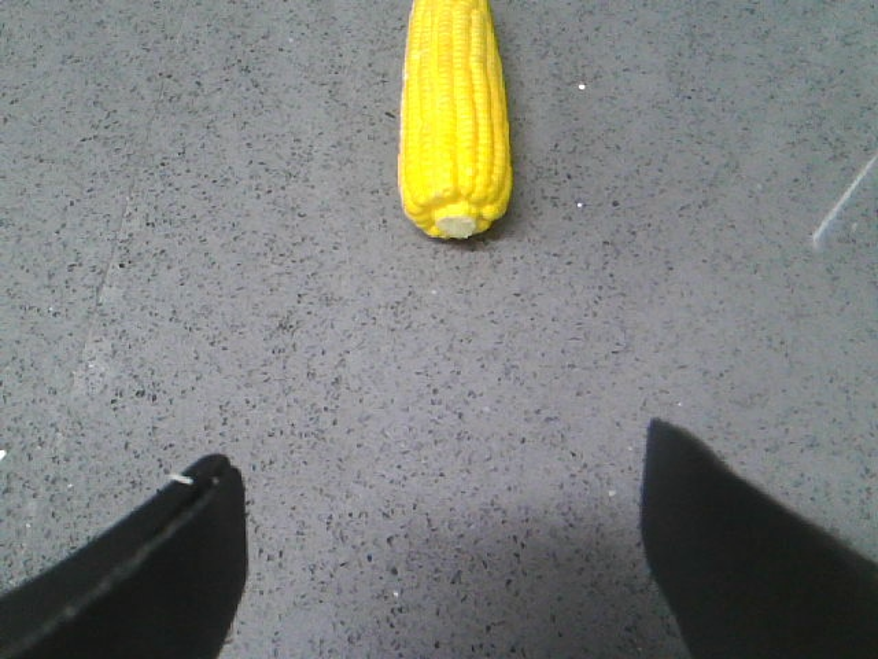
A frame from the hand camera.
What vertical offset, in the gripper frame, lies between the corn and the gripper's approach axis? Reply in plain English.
To line the gripper up with the corn in its own frame, it must move 1.1 inches up.
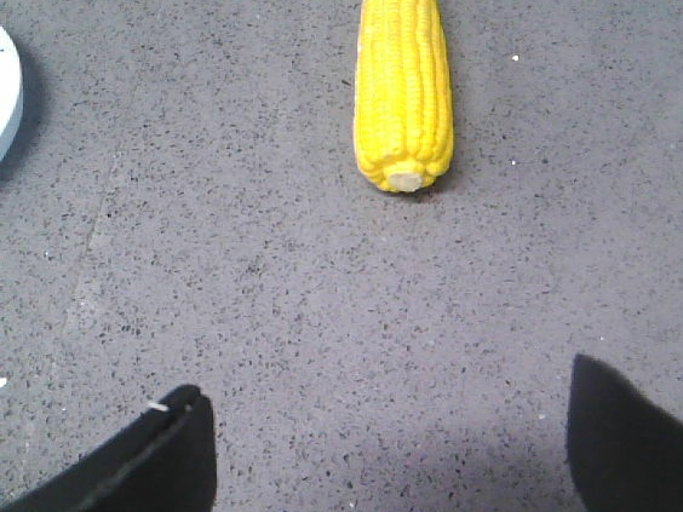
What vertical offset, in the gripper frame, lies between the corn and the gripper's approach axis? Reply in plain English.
To line the gripper up with the corn in its own frame, it must move 1.2 inches up.
